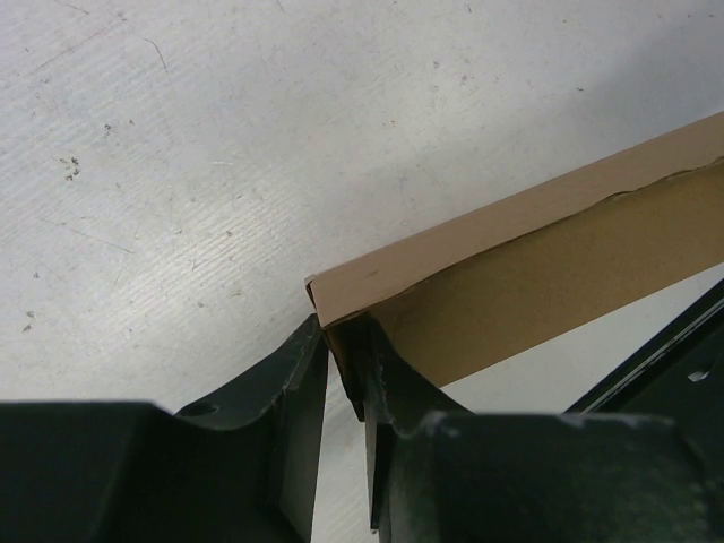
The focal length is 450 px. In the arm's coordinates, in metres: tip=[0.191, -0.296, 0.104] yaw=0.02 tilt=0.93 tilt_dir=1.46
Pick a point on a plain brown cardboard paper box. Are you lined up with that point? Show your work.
Plain brown cardboard paper box: at (468, 293)
Going straight down, the gripper lands at: (324, 313)
Offset right in the image ≈ 0.053 m
Offset up in the image ≈ 0.012 m
Image right, in the arm's axes = (cos(yaw), sin(yaw)) = (cos(0.02), sin(0.02)) = (1.000, 0.020)
Image up, in the arm's axes = (-sin(yaw), cos(yaw)) = (-0.020, 1.000)
Move = offset right · image right + offset up · image up = 0.053 · (1.000, 0.020) + 0.012 · (-0.020, 1.000) = (0.053, 0.013) m
New position = tip + move = (0.191, -0.296) + (0.053, 0.013) = (0.244, -0.283) m
Distance to move = √(0.053² + 0.013²) = 0.055 m
Lined up (within 0.02 m)? 0.055 ≥ 0.02, so no
